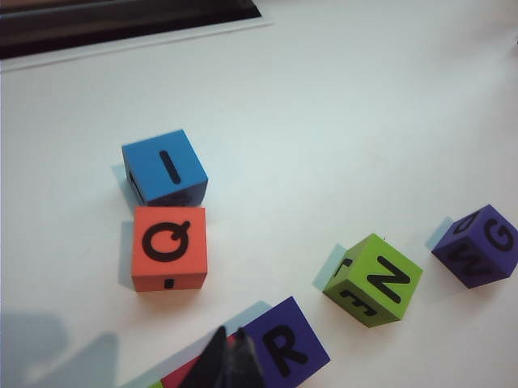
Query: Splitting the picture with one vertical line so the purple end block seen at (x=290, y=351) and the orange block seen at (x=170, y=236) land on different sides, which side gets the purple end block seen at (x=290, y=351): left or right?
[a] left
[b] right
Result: [b]
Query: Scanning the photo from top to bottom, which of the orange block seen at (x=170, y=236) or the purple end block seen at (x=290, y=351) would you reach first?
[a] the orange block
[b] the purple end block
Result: [a]
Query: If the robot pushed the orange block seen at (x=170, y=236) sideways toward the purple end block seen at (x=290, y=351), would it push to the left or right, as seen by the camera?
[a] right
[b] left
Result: [a]
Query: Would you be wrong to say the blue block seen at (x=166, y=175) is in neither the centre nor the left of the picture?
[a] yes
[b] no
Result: [a]
